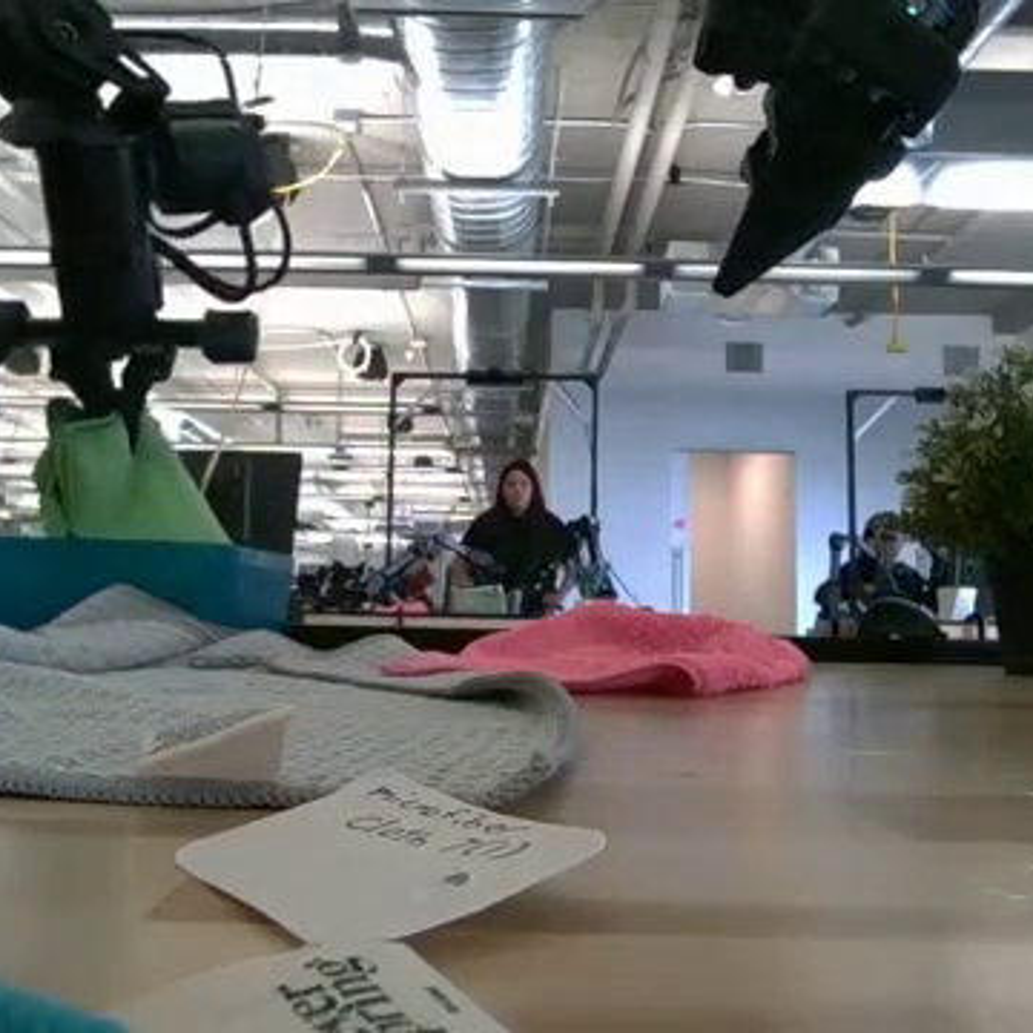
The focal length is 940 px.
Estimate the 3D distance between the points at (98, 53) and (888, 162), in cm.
42.1
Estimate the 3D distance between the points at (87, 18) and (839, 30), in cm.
40.4
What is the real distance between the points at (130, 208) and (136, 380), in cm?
10.4
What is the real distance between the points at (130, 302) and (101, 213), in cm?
5.5
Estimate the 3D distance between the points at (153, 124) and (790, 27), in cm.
37.0
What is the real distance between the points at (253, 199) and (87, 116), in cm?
10.9
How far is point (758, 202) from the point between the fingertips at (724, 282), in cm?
4.6
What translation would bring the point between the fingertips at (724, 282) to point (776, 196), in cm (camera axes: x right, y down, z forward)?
1.3, -2.8, -3.9
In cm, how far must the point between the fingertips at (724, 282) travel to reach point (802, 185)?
5.7
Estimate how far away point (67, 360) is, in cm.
58.5
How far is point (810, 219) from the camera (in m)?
0.411
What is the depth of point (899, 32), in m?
0.349
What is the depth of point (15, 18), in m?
0.504
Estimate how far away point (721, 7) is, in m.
0.422
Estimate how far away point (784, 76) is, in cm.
45.7
